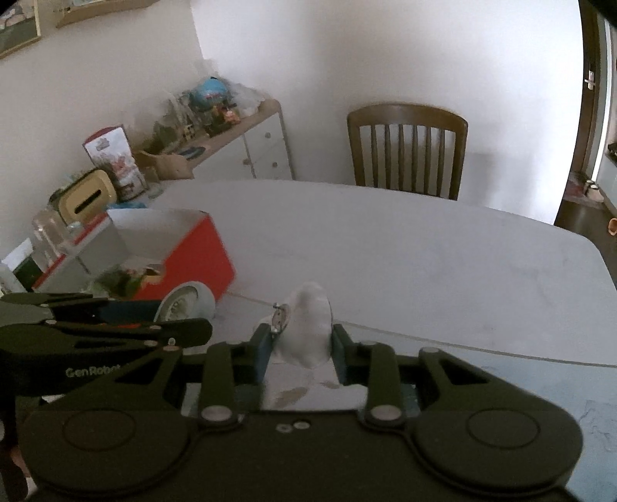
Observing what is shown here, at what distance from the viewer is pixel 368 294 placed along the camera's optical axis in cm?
34.0

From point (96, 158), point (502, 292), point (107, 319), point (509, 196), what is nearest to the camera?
point (107, 319)

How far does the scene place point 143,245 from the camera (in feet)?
1.488

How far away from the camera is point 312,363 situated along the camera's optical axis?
0.123 m

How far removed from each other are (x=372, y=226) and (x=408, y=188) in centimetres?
75.9

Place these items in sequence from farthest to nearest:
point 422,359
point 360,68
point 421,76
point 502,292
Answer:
1. point 360,68
2. point 421,76
3. point 502,292
4. point 422,359

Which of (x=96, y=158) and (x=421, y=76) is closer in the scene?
(x=96, y=158)

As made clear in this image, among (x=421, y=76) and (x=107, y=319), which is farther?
(x=421, y=76)

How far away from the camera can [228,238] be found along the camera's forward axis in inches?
18.79

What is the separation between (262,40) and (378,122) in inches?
23.44

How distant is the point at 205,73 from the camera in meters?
1.056

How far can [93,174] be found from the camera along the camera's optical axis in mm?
590

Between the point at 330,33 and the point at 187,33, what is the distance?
0.645 metres

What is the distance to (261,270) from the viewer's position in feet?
1.331

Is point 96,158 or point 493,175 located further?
point 493,175

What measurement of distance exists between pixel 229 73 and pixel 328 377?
51.08 inches

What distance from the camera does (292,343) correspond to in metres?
0.125

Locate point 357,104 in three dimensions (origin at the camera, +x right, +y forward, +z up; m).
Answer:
(0.213, 0.985, 0.621)

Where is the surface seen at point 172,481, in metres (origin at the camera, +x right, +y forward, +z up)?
(-0.022, 0.034, -0.037)

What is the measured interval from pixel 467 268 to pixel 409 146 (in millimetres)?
793

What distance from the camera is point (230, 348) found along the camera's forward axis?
0.093 meters

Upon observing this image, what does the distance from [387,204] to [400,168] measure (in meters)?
0.674

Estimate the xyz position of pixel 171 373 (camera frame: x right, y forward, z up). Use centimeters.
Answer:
(-3.7, 7.1, -3.1)
